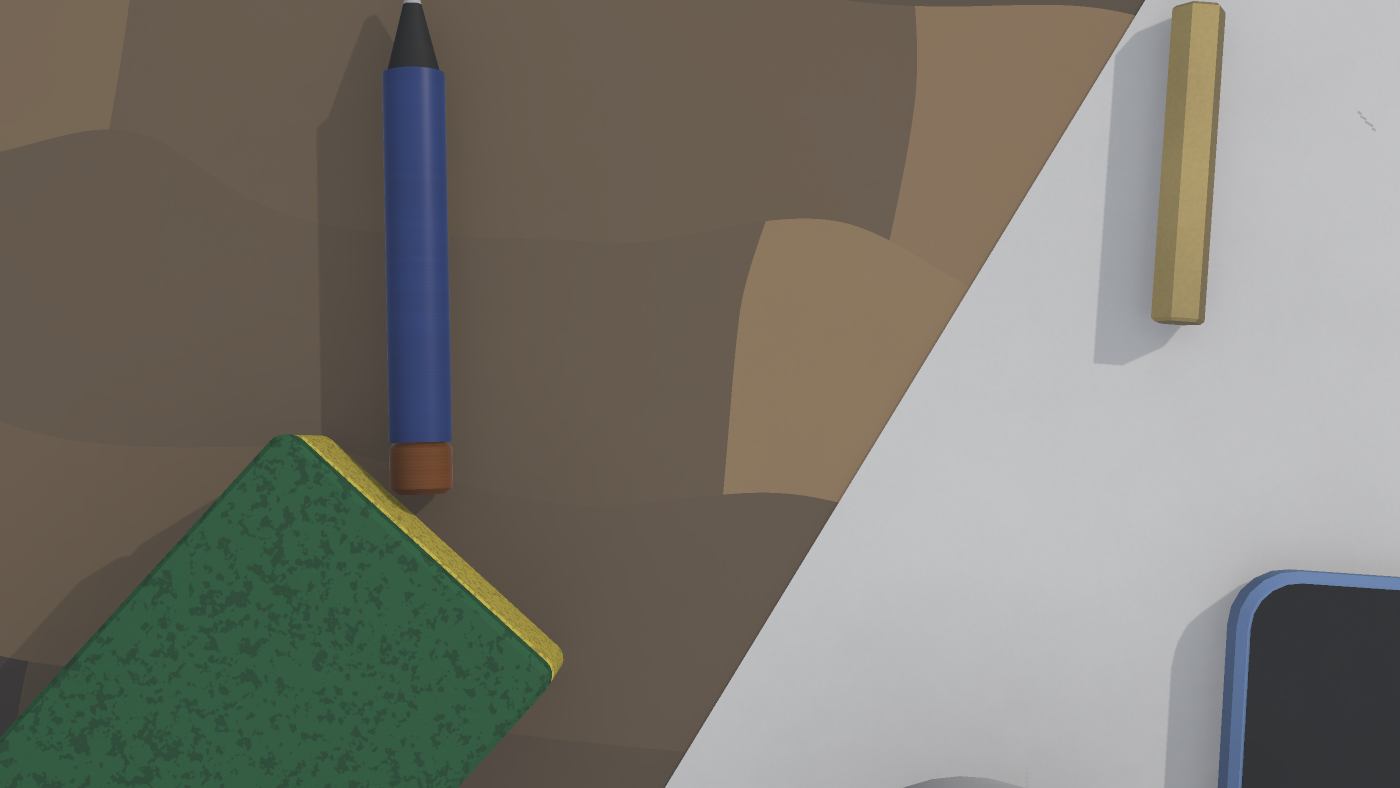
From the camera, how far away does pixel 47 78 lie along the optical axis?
0.955 feet

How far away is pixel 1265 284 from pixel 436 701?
16.5 cm

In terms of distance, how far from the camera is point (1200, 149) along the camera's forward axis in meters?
0.281

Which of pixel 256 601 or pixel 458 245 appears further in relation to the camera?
pixel 458 245

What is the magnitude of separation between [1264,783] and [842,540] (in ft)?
0.278

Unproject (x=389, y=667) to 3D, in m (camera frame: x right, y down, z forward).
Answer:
(-0.051, 0.045, 0.260)

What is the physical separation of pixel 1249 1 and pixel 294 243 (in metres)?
0.180

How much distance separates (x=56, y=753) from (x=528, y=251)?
117 millimetres

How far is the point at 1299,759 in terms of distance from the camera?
0.911ft

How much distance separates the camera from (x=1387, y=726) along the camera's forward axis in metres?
0.278

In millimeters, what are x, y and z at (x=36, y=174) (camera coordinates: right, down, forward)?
(-122, -40, 290)

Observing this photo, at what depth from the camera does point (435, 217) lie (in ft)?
0.920

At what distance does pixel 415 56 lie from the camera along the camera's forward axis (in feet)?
0.922

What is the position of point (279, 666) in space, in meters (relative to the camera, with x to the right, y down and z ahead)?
(-0.069, 0.045, 0.260)

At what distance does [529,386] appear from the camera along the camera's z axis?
28.9cm

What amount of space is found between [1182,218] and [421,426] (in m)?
0.139

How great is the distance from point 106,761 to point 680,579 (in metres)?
0.101

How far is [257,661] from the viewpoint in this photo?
26.0 cm

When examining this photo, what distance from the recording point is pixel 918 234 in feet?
0.950

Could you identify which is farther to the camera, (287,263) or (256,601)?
(287,263)

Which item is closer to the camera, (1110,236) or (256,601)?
(256,601)
